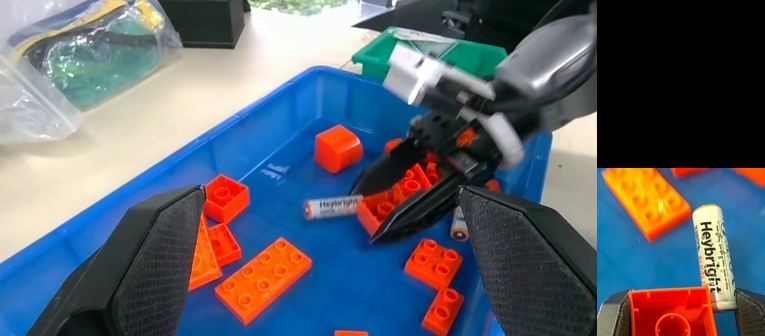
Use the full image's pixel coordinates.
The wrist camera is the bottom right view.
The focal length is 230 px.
What's the depth of the battery @ (717, 253) in this frame?
A) 4 inches
B) 12 inches
C) 7 inches
D) 20 inches
Answer: A)
check: width of the battery @ (717, 253) < 1 inch?
A) Yes
B) No
Answer: A)
